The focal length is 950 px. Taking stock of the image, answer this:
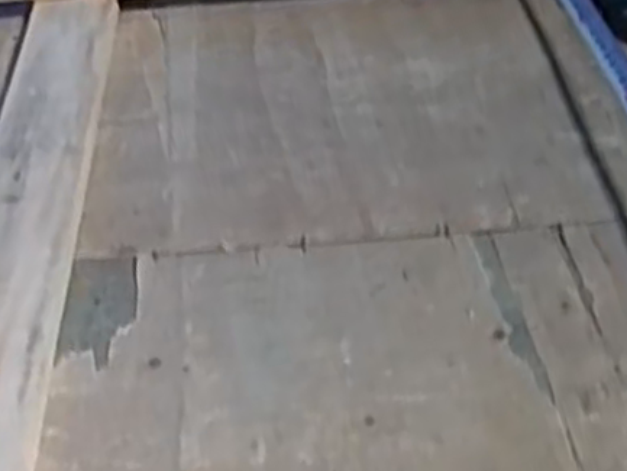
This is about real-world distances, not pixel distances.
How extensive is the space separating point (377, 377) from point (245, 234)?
0.13 m

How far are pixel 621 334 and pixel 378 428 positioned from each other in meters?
0.14

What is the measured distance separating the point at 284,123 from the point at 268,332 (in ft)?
0.60

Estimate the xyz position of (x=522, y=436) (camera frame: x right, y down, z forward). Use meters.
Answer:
(0.094, 0.091, 0.426)

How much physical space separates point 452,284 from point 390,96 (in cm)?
17.9

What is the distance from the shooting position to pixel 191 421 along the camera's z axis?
17.09 inches

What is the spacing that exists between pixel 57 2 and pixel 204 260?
0.28m

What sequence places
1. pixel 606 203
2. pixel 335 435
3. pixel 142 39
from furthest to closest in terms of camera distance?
pixel 142 39 → pixel 606 203 → pixel 335 435

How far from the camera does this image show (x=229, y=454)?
0.42 metres

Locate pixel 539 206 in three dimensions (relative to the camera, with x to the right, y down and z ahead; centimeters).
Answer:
(12.8, -1.5, 54.9)

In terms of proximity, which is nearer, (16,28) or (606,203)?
(606,203)

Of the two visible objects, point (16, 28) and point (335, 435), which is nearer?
point (335, 435)

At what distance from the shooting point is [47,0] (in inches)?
27.53

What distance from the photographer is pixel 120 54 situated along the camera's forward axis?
68.2 centimetres

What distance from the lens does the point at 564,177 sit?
57.3cm

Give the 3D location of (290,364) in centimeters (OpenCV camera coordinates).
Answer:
(-1.1, 6.3, 45.7)

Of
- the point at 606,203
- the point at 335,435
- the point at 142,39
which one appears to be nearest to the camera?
the point at 335,435

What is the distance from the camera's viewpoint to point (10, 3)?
2.315ft

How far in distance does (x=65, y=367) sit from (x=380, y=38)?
349 millimetres

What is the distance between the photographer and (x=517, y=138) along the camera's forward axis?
1.969 ft

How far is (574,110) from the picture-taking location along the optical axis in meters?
0.62

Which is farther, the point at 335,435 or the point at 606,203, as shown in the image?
the point at 606,203

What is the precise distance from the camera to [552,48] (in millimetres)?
679
